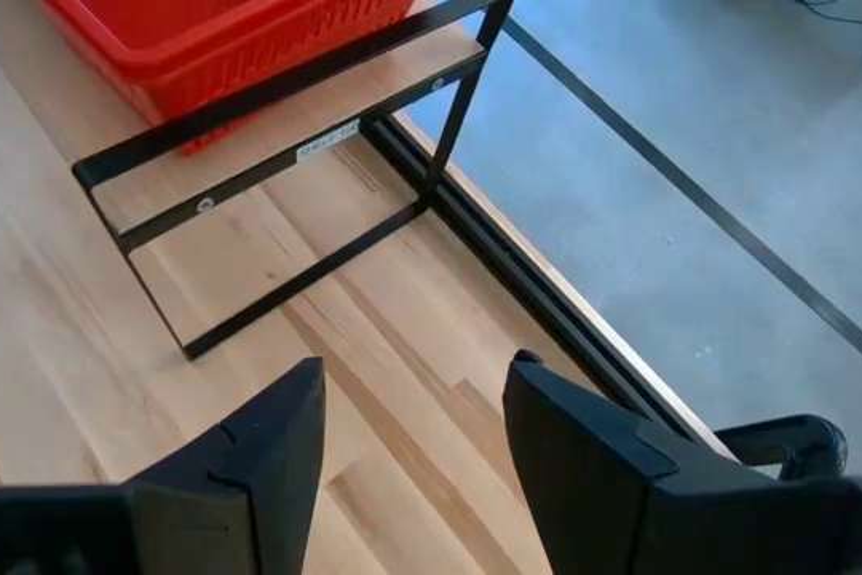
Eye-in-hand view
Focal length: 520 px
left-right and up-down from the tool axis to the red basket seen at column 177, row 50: 67 mm left and 68 mm up.
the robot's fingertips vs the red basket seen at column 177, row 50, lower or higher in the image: Lower.
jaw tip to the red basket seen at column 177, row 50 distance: 118 mm.
